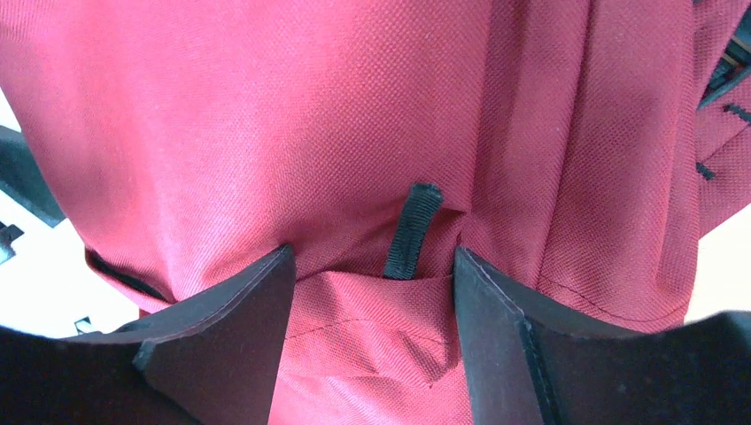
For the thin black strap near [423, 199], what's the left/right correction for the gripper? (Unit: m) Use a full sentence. The TCP must translate sideways to align with the thin black strap near [423, 199], by 0.024 metres to the right.
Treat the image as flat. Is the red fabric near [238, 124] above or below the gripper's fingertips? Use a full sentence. In the image, the red fabric near [238, 124] is above the gripper's fingertips.
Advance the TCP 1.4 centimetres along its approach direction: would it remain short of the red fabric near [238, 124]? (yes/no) yes
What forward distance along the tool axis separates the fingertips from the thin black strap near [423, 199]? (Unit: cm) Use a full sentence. Counting only the direction the gripper points, the thin black strap near [423, 199] is ahead of the jaw tips by 0.5 centimetres.
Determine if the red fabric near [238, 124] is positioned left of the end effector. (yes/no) yes
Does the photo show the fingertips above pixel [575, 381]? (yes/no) Yes.
